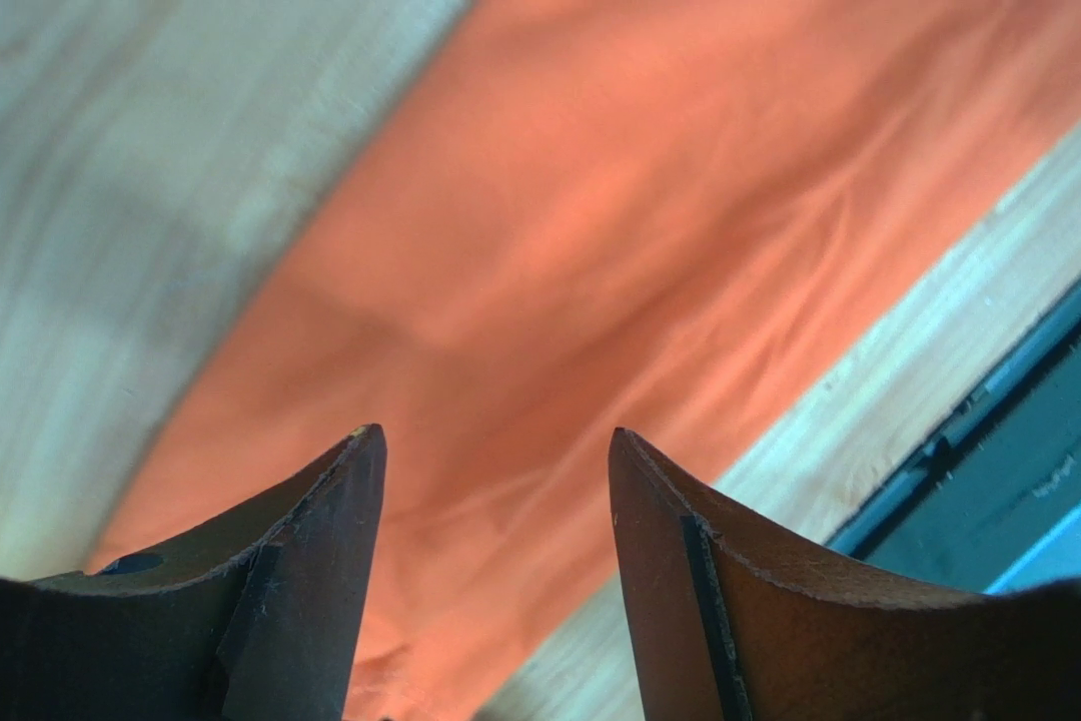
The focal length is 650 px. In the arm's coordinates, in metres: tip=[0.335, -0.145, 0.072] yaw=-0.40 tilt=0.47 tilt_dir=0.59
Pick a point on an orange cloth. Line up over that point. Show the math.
Orange cloth: pixel (663, 183)
Going straight down, the gripper lands at: (443, 332)
Error right in the picture ≈ 0.071 m
Error up in the picture ≈ 0.043 m
Picture right, in the arm's axes = (cos(yaw), sin(yaw)) = (cos(-0.40), sin(-0.40)) = (0.921, -0.389)
Picture up, in the arm's axes = (-sin(yaw), cos(yaw)) = (0.389, 0.921)
Move = error right × picture right + error up × picture up = 0.071 × (0.921, -0.389) + 0.043 × (0.389, 0.921) = (0.082, 0.012) m
Goal = tip + move = (0.335, -0.145) + (0.082, 0.012) = (0.417, -0.133) m
Distance to move = √(0.082² + 0.012²) = 0.083 m
Lined up before the move (within 0.02 m)? 0.083 ≥ 0.02, so no
